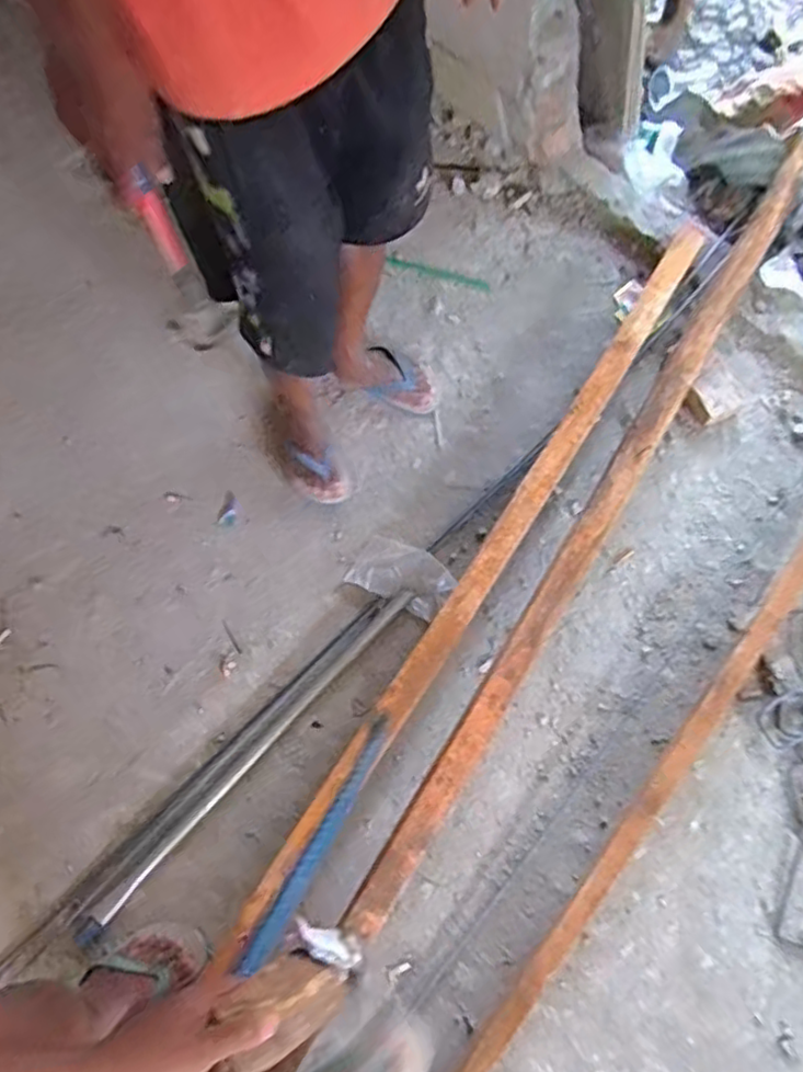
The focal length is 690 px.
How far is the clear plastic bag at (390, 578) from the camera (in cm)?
133.6
